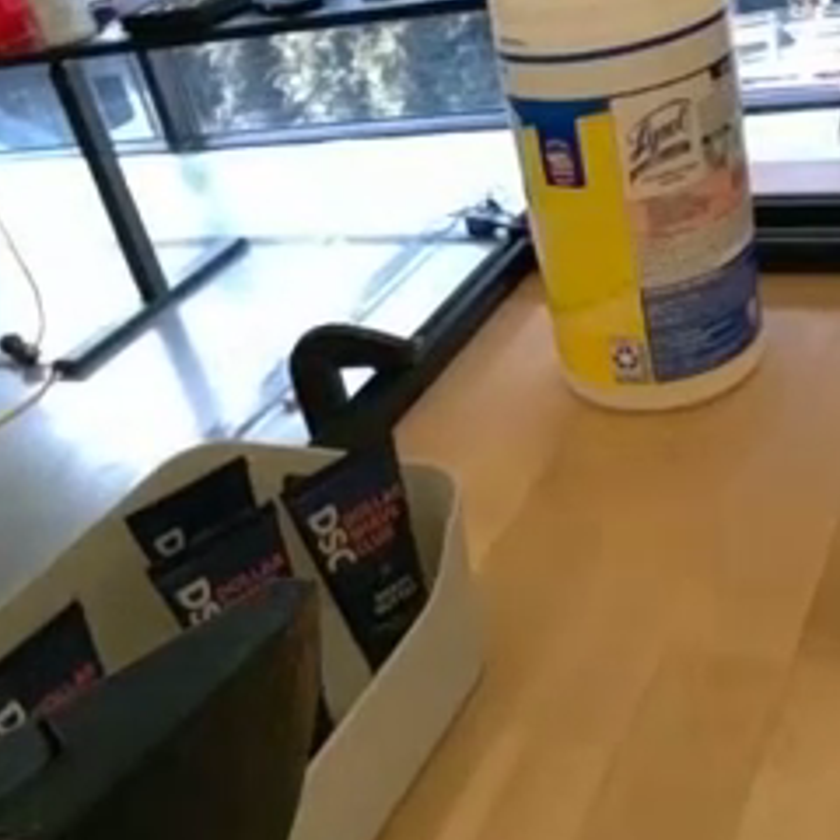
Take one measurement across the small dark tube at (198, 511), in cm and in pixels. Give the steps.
Real size ≈ 4.1 cm
Edge pixels: (141, 542), (250, 485)
Size in the image = √((250 − 141)² + (542 − 485)²) = 123 px
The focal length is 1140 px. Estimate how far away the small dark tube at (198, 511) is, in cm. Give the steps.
Depth = focal length × real size / size in the image = 1140 × 4.1 / 123 = 38.0 cm
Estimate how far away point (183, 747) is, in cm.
7.4
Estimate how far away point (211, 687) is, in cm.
8.0
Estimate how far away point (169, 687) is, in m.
0.080
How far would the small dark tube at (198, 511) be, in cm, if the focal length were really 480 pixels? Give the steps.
Depth = focal length × real size / size in the image = 480 × 4.1 / 123 = 16.0 cm
